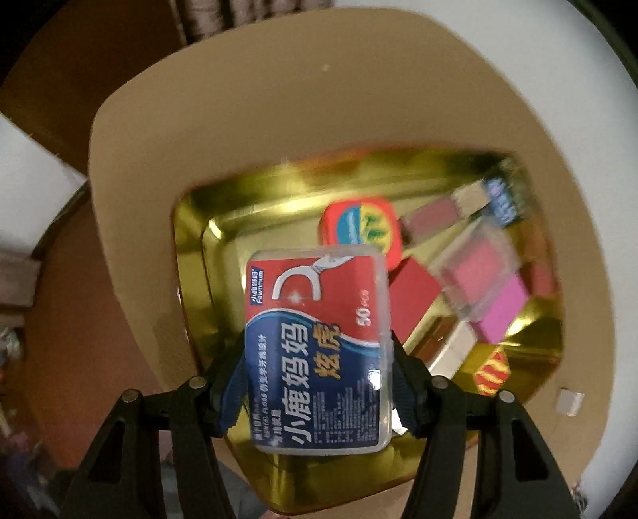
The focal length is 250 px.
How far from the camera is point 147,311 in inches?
5.70

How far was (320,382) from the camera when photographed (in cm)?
9.2

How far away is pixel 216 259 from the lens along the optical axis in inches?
5.90

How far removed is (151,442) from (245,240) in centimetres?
12.9

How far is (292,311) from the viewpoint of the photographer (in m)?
0.101

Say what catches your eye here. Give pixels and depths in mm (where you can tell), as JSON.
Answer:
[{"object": "gold tray", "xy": [191, 248]}, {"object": "dental floss box", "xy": [317, 351], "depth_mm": 96}]

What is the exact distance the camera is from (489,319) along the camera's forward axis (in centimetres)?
14.6

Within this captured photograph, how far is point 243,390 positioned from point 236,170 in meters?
0.146

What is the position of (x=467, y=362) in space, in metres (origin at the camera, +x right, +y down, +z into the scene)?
(0.108, 0.066, 0.146)

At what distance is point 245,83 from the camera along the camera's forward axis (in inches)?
6.87

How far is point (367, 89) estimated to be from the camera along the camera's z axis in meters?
0.186

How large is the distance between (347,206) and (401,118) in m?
0.123

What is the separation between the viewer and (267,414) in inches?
3.51

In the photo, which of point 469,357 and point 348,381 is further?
point 469,357

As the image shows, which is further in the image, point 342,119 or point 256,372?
point 342,119

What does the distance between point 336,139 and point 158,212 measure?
0.488ft

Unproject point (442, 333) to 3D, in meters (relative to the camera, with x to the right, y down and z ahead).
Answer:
(0.086, 0.043, 0.154)
